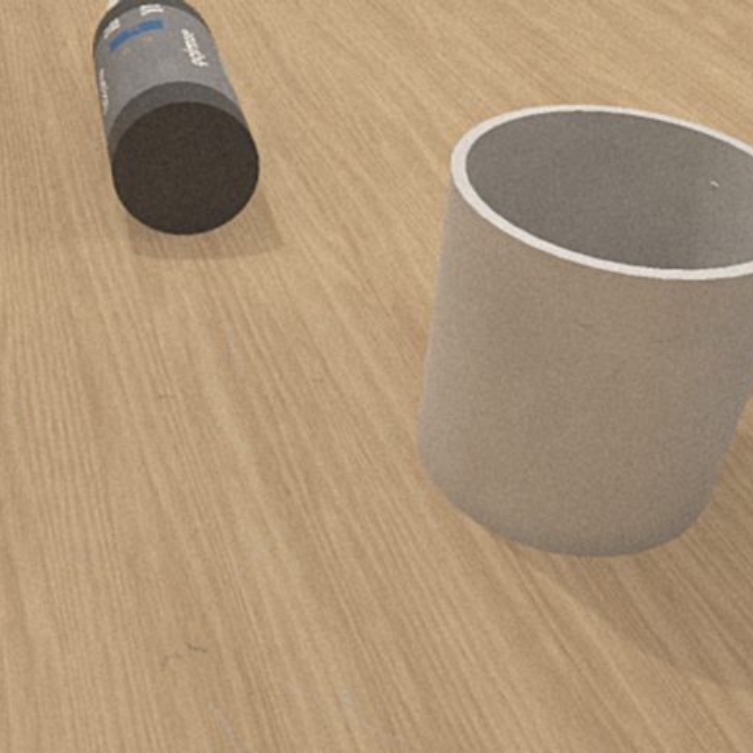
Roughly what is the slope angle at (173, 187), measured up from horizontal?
approx. 90 deg

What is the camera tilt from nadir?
approx. 52 deg

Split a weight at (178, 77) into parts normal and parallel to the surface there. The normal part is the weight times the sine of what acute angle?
approx. 89 deg

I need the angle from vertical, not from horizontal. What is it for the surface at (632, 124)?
approx. 0 deg

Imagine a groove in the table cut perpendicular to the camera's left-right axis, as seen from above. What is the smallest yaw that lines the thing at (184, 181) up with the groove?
approx. 19 deg

